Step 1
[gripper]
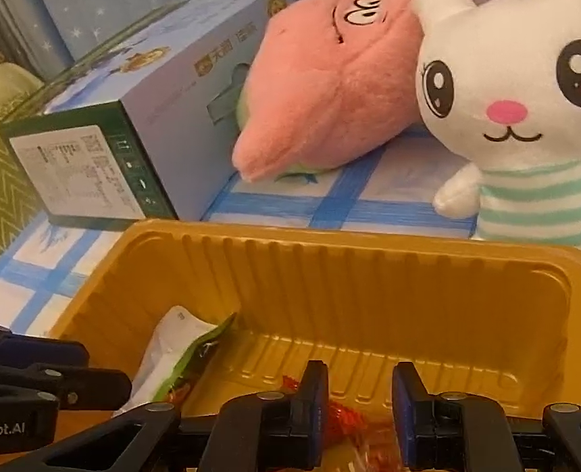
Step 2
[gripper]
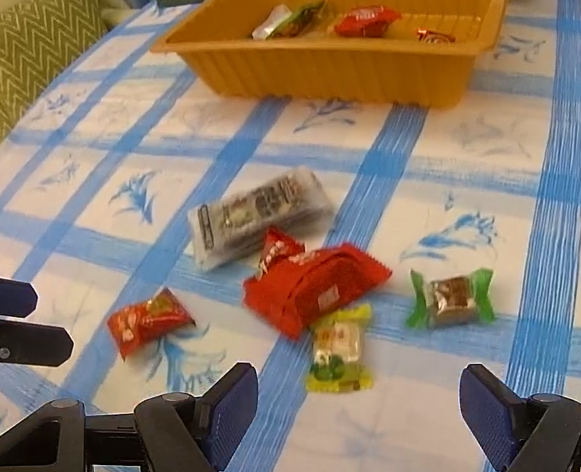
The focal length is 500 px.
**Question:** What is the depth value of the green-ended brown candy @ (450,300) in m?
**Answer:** 0.229 m

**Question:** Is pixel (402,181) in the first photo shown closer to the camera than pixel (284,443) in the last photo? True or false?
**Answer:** false

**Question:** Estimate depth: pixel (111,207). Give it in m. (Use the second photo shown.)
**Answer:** 0.378 m

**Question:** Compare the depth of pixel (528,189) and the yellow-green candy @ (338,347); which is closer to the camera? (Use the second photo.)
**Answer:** the yellow-green candy @ (338,347)

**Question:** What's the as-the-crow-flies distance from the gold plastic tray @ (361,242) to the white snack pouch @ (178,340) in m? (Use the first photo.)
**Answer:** 0.131 m

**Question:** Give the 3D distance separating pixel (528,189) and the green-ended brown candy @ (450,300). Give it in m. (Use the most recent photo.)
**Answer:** 0.102 m

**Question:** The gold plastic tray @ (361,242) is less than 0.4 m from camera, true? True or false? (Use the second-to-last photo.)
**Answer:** true

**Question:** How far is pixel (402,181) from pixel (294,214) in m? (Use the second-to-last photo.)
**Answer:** 0.086 m

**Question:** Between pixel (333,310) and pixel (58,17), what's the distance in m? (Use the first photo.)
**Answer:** 1.155 m

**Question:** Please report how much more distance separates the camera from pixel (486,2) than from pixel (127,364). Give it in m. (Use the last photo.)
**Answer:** 0.131 m

